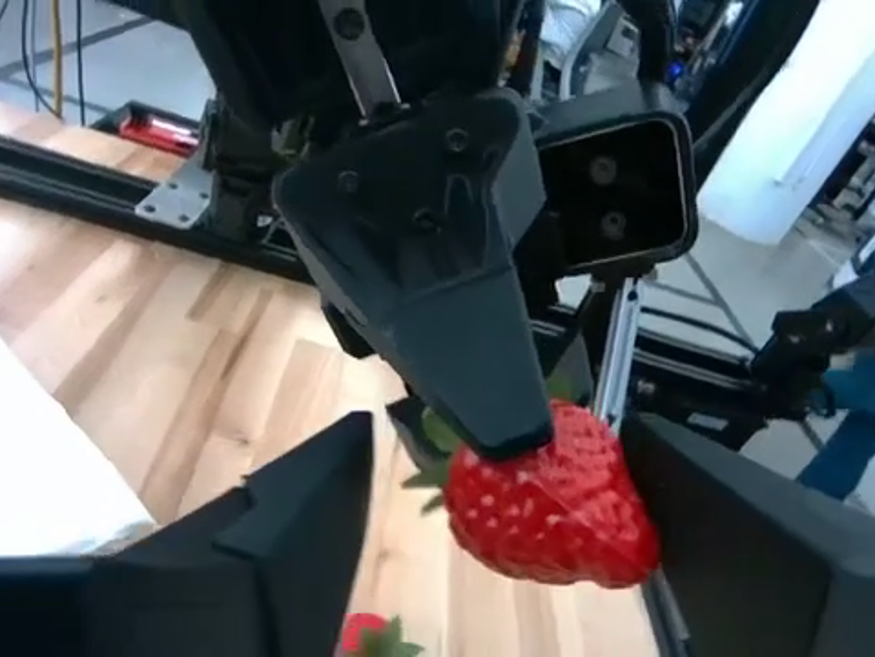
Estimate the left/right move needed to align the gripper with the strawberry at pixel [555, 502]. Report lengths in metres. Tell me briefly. Looks like 0.005 m right.
